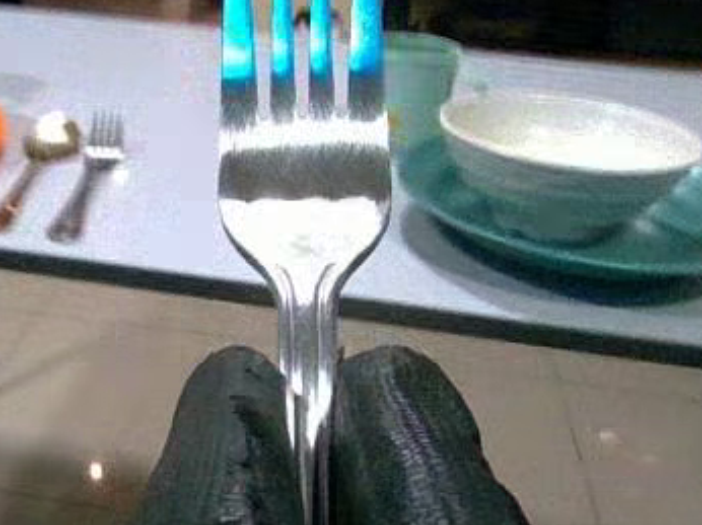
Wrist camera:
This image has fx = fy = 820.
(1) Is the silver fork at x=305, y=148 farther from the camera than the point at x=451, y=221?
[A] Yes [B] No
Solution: B
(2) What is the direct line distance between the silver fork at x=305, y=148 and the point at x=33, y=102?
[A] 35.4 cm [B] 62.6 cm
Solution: B
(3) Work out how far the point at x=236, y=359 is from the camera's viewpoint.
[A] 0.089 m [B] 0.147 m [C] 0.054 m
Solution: A
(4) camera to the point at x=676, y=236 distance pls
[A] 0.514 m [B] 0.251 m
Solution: A
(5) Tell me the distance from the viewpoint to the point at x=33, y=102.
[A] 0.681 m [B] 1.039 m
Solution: A
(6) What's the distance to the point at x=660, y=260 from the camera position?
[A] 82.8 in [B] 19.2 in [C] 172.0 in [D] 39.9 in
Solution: B
